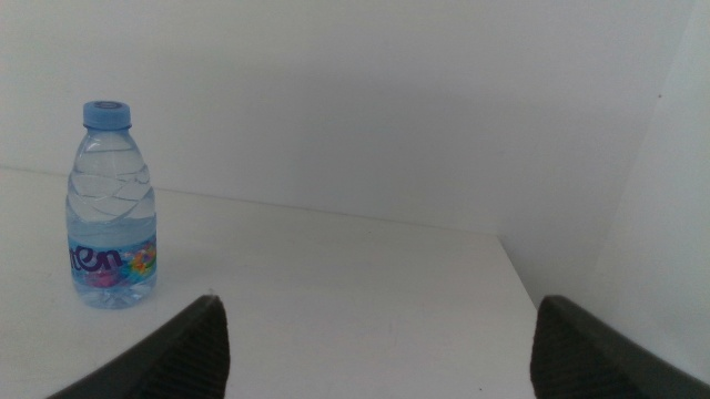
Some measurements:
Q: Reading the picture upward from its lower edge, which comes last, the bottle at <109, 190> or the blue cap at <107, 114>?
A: the blue cap
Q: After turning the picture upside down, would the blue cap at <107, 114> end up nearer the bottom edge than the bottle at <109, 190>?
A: yes
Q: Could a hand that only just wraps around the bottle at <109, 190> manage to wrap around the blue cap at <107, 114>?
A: yes
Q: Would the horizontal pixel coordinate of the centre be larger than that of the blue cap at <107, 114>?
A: yes
